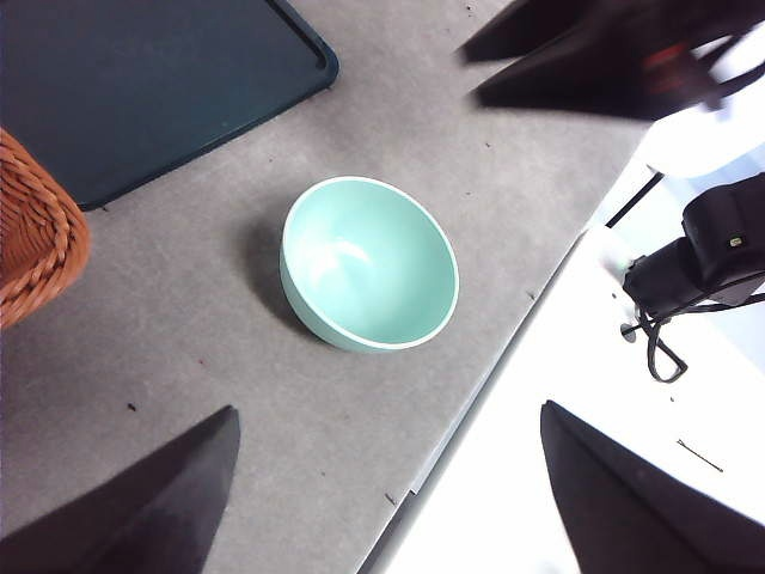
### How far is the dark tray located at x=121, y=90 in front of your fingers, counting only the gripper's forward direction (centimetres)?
28.3 centimeters from the fingertips.

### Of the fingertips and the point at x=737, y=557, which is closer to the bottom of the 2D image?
The point at x=737, y=557 is nearer the bottom of the 2D image than the fingertips.

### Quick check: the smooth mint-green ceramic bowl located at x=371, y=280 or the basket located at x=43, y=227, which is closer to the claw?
The basket is closer.

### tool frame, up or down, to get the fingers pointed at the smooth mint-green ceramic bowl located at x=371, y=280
In gripper coordinates, pointing straight at the smooth mint-green ceramic bowl located at x=371, y=280 requires the gripper to move down.

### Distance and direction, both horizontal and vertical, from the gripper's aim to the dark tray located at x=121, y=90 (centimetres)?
18.2 centimeters to the left and 6.7 centimeters up in the tool frame.

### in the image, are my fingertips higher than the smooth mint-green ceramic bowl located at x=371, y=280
No.

